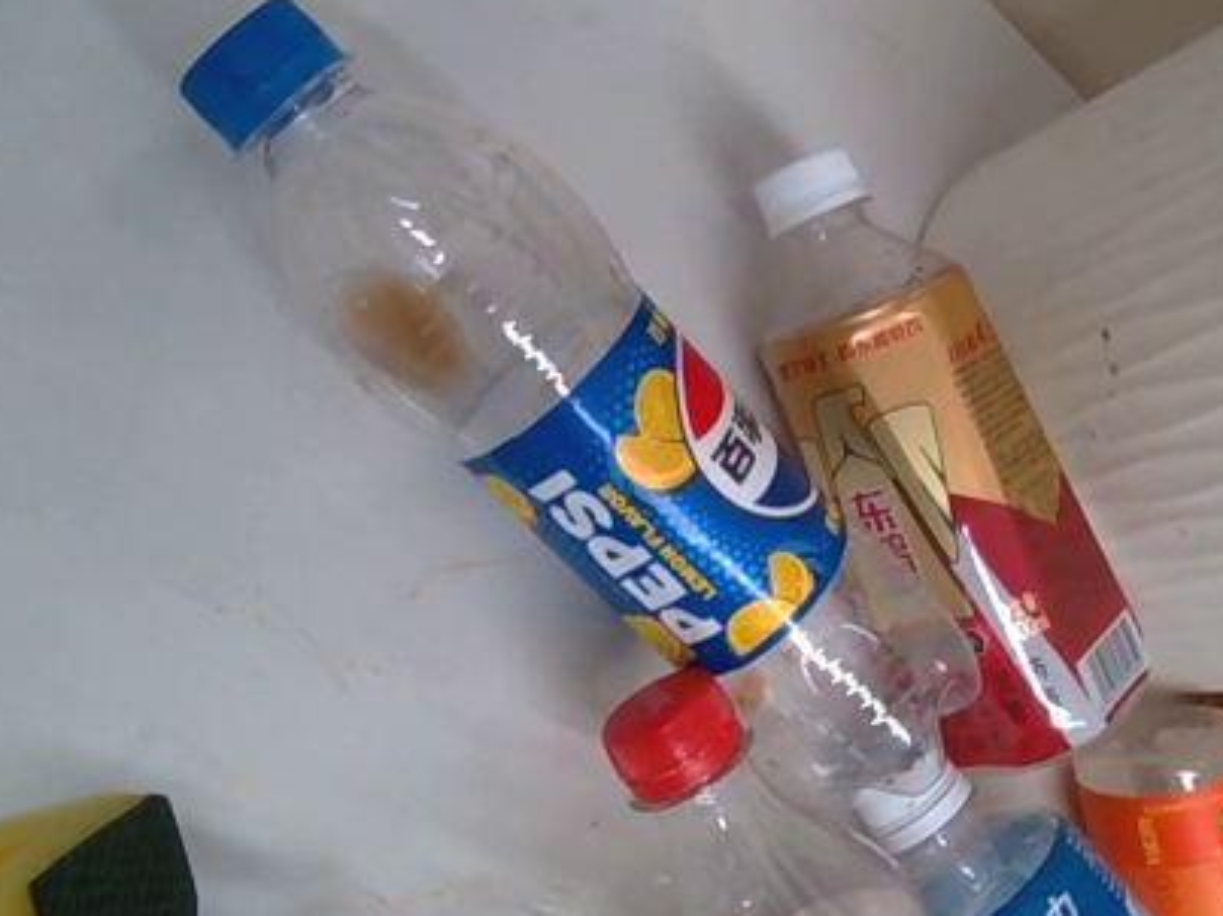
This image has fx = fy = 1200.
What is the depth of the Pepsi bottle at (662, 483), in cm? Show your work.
Actual size ~ 22.2 cm
Endpoints: (218, 39), (924, 745)
Apparent size = sqrt((924 - 218)**2 + (745 - 39)**2) = 998 px
Depth = focal length * actual size / apparent size = 1200 * 22.2 / 998 = 26.7 cm
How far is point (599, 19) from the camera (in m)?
0.353
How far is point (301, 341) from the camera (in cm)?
26.7
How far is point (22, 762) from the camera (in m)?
0.212
